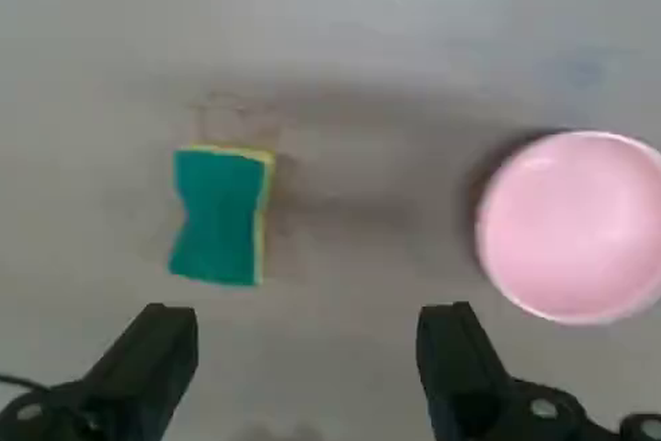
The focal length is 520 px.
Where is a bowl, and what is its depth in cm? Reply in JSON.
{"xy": [585, 227], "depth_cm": 38.6}
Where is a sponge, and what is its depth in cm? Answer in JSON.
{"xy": [221, 215], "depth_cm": 39.4}
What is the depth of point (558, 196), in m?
0.39
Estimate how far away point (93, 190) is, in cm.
41.9
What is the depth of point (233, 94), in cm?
39.5
